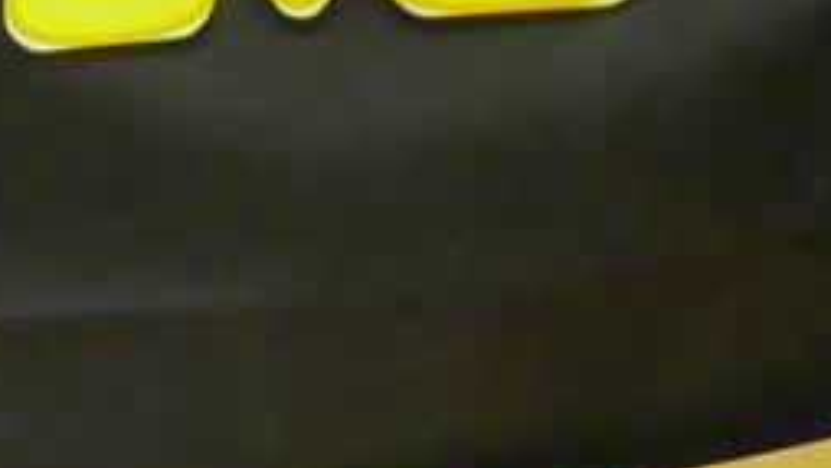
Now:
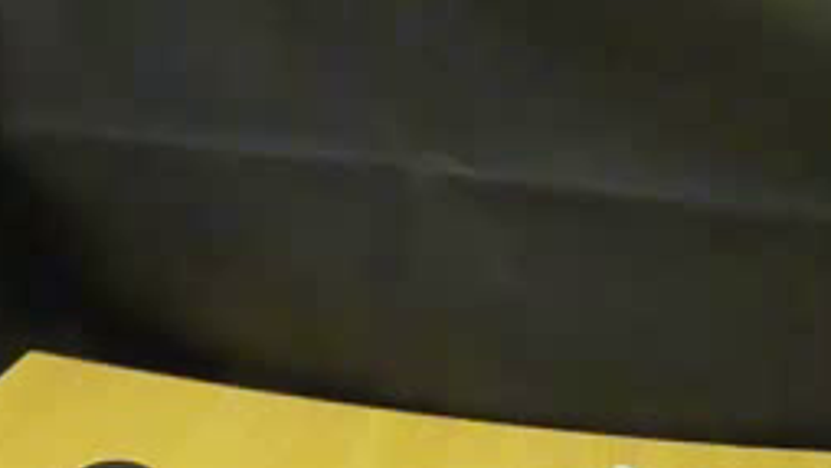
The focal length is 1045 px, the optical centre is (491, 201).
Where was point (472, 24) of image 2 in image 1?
out of view
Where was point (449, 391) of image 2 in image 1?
out of view
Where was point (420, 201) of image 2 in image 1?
out of view
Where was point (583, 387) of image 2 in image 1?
out of view
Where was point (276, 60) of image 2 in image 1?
out of view
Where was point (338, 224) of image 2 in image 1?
out of view
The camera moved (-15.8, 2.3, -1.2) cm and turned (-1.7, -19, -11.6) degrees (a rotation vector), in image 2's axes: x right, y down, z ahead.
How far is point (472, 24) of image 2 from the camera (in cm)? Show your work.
Same point in image 1: out of view, so can't triangulate
Depth: about 58.8 cm
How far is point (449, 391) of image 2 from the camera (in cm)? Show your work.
Same point in image 1: out of view, so can't triangulate
Depth: about 67.1 cm
